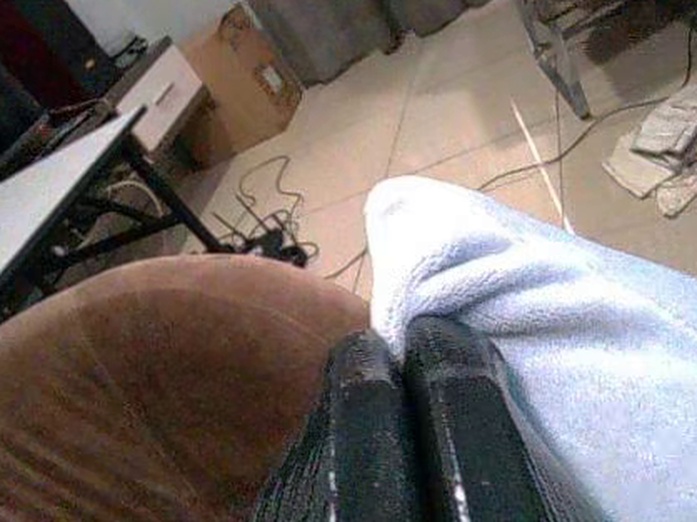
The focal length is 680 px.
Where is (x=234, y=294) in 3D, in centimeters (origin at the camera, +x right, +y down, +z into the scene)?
(-12.3, 3.6, 73.3)

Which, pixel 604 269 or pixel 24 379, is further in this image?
pixel 24 379

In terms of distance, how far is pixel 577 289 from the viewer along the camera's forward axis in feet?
0.33

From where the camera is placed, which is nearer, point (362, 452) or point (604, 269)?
point (362, 452)

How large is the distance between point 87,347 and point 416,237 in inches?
29.06

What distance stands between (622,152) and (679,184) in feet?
0.61

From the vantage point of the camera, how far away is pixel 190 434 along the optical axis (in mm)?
767

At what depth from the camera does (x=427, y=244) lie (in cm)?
10.2

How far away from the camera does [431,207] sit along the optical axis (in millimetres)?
109

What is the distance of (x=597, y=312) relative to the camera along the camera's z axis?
0.322 feet

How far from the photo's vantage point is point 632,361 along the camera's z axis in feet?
0.32

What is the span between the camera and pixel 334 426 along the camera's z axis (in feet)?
0.23

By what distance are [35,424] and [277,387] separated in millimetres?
278

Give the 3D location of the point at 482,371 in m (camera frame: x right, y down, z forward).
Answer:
(0.016, 0.013, 0.083)

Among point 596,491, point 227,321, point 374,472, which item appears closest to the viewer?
point 374,472

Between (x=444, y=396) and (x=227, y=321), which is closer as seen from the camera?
(x=444, y=396)

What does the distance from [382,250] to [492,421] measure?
42 mm

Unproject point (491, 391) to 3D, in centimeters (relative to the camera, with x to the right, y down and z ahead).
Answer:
(1.6, 1.5, 7.7)

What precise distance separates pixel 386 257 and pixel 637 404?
0.04m

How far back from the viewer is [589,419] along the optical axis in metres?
0.10

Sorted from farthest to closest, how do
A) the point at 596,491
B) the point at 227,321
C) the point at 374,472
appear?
the point at 227,321 > the point at 596,491 > the point at 374,472

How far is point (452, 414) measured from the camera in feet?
0.23

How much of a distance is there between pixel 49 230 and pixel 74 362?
1.310 feet
